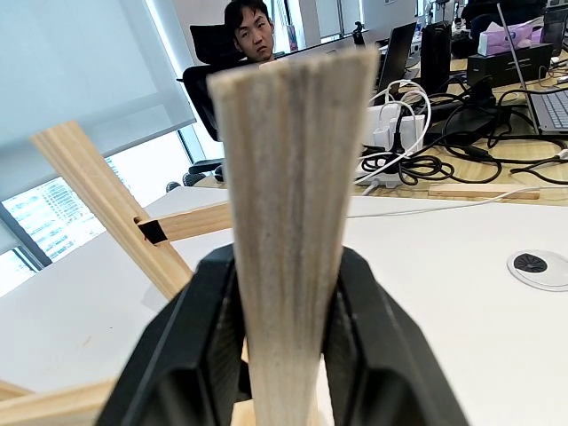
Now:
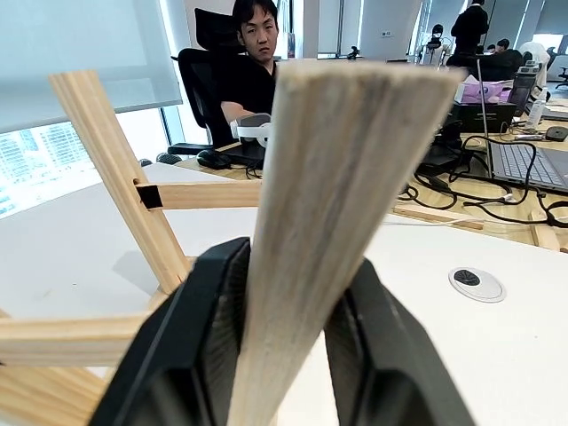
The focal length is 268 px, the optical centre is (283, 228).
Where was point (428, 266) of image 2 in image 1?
[479, 256]
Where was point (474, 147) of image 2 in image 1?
[511, 102]
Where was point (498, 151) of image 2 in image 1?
[541, 101]
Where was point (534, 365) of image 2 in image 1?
out of view
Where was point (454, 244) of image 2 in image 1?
[508, 223]
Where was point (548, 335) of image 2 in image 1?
out of view
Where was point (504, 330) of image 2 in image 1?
out of view
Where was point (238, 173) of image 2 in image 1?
hidden
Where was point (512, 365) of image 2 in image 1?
out of view
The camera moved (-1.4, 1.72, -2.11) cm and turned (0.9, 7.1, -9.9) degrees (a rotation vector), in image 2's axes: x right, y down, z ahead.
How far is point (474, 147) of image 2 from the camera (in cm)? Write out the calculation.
Match in image 1: (511, 102)
Lens distortion: small
With the camera's turn undone = (511, 102) rotated by (-0.9, -7.1, 9.9) degrees = (473, 153)
Parallax in y = 153 − 147 = 6 px, too small to triangulate
Depth ≈ 64.8 cm
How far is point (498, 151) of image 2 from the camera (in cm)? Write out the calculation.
Match in image 1: (541, 101)
Lens distortion: small
With the camera's turn undone = (541, 101) rotated by (-0.9, -7.1, 9.9) degrees = (497, 157)
Parallax in y = 157 − 151 = 6 px, too small to triangulate
Depth ≈ 60.3 cm
